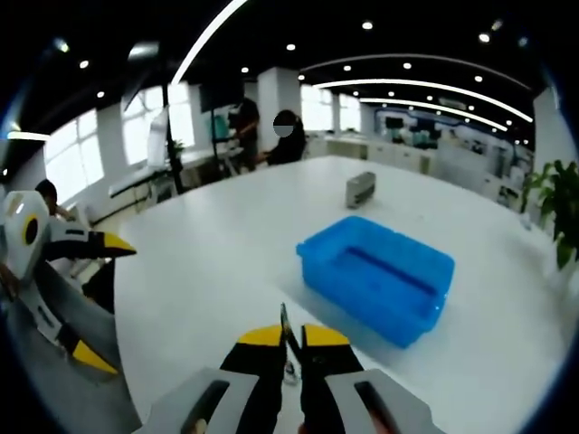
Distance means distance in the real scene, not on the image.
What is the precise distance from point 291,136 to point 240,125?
32.10 inches

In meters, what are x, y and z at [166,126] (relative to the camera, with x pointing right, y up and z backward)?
(-0.460, 0.380, -0.506)

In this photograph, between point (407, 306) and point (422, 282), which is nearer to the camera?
point (407, 306)

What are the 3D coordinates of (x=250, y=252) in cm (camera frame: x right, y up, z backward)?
(-6.7, -3.6, -29.8)

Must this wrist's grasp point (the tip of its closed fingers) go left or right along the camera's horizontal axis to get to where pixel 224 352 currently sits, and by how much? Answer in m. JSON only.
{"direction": "left", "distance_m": 0.071}

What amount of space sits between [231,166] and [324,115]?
4.231 meters

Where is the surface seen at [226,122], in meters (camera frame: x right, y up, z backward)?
(-0.604, 0.992, -1.480)

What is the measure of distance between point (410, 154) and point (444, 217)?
89.03 inches

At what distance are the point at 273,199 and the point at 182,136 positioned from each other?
3994 mm

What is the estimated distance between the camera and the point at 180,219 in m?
0.428

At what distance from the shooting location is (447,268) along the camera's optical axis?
0.568 ft

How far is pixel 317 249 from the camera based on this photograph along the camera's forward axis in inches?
9.39

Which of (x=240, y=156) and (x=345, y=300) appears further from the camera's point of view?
(x=240, y=156)

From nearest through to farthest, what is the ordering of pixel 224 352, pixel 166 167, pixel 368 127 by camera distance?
1. pixel 224 352
2. pixel 166 167
3. pixel 368 127

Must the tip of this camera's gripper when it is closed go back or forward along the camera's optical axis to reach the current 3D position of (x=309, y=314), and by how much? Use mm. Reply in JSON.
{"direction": "forward", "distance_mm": 69}

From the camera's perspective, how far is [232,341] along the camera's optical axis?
0.542 ft

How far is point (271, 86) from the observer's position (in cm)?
309.2

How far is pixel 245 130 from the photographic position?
207.8 centimetres

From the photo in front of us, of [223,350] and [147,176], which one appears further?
[147,176]

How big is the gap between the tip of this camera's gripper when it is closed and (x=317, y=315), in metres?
0.078

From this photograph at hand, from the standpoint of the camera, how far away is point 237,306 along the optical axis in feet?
0.675

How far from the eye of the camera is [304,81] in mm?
4112

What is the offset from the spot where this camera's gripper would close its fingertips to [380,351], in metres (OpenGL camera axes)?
(0.082, -0.057, -0.019)

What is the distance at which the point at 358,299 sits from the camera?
0.168 m

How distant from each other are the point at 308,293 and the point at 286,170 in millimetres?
662

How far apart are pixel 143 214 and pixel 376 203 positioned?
70.4 centimetres

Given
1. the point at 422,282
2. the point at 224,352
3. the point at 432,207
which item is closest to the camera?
the point at 224,352
